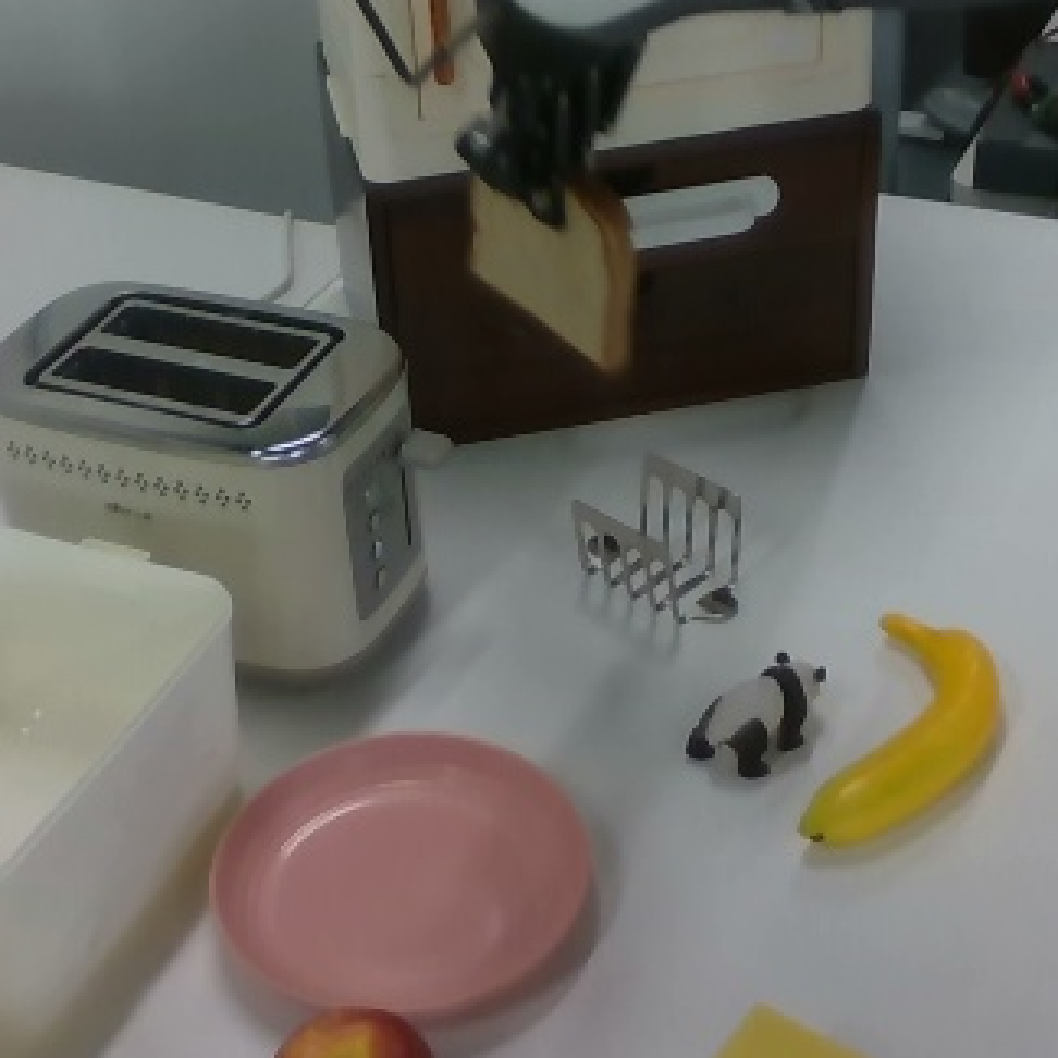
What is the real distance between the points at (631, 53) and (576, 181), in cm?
7.5
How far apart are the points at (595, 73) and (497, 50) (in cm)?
6.4
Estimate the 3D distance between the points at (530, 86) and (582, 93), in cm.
4.8
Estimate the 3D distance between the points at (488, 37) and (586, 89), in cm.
7.1
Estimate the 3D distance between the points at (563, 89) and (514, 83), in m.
0.030
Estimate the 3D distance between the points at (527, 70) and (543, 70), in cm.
0.8
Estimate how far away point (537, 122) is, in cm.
101.9
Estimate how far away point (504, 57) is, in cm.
98.6
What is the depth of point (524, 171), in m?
1.030
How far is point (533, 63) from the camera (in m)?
0.981
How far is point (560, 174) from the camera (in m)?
1.058
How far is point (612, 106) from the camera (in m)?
1.070
